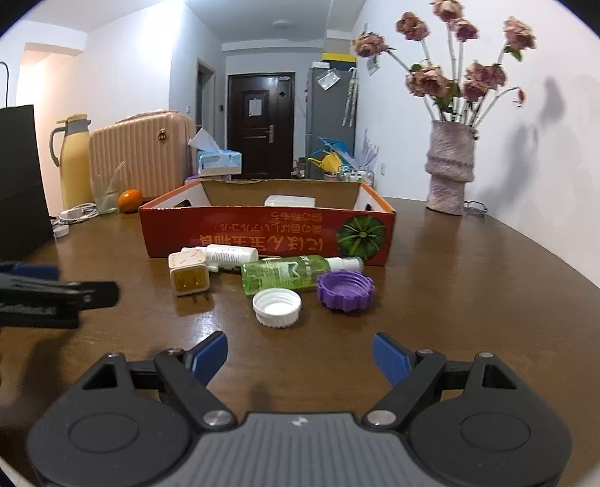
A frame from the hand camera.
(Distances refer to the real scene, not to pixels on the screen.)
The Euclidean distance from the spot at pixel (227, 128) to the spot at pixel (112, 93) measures 2439mm.
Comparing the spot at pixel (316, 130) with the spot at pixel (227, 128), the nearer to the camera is the spot at pixel (316, 130).
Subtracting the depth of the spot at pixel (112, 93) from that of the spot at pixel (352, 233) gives -1759mm.
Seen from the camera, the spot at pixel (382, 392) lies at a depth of 169mm.
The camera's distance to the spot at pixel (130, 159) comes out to 579mm.
